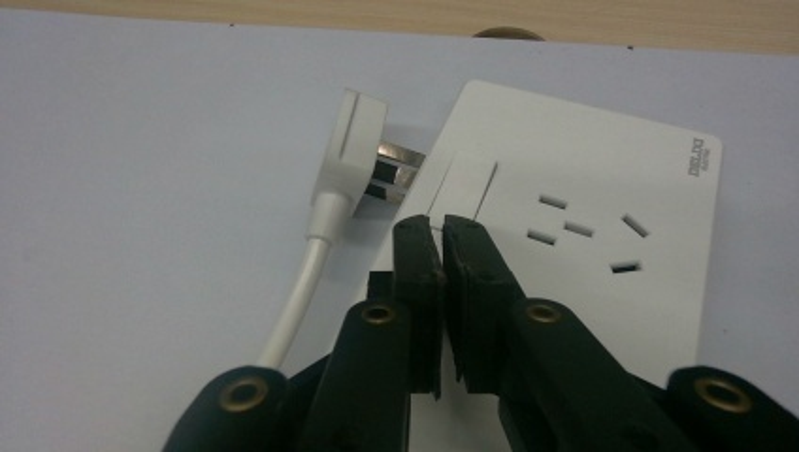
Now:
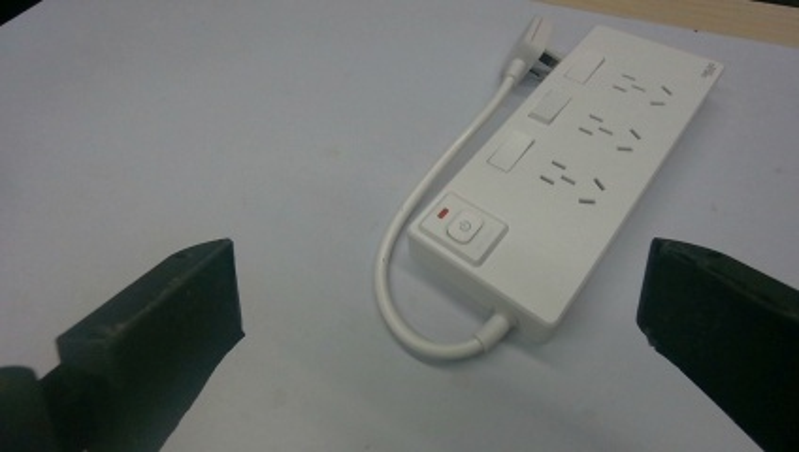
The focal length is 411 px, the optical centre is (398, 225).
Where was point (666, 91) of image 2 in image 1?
[634, 228]
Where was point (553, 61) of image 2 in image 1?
[401, 167]
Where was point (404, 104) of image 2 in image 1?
[138, 308]
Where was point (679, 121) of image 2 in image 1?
[684, 310]
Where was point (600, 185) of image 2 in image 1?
out of view
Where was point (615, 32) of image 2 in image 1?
[504, 93]
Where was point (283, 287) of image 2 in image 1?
out of view
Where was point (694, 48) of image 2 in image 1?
[637, 81]
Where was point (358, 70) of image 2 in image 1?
[56, 236]
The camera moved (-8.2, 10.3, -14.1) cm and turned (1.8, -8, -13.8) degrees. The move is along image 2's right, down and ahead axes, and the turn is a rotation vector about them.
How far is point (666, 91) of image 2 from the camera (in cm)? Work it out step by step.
Match in image 1: (634, 228)
Lens distortion: small
Without the rotation = (634, 228) rotated by (-1.8, 8, 13.8) degrees = (708, 311)
Disparity in y = 311 − 91 = 220 px
Pixels from centre = 311 − 225 = 86 px
Depth = (focal length × move down − pixels from centre × move ahead) ÷ disparity = (411 × 10.3 − 86 × (-14.1)) ÷ 220 = (4233.3 − (-1212.6)) ÷ 220 = 5445.9 ÷ 220 = 24.8 cm
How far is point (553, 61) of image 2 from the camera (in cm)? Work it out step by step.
Match in image 1: (401, 167)
Lens distortion: small
Without the rotation = (401, 167) rotated by (-1.8, 8, 13.8) degrees = (471, 189)
Disparity in y = 189 − 61 = 128 px
Pixels from centre = 189 − 225 = -36 px
Depth = (focal length × move down − pixels from centre × move ahead) ÷ disparity = (411 × 10.3 − (-36) × (-14.1)) ÷ 128 = (4233.3 − 507.6) ÷ 128 = 3725.7 ÷ 128 = 29.1 cm
